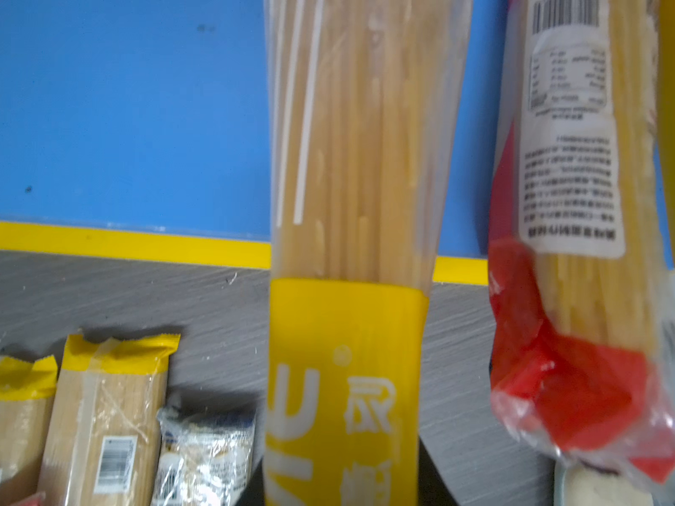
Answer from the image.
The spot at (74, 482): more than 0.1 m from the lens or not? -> yes
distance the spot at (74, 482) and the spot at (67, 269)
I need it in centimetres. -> about 17 cm
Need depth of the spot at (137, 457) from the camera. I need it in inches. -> about 9 in
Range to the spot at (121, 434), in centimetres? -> about 23 cm
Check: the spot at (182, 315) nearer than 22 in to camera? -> yes
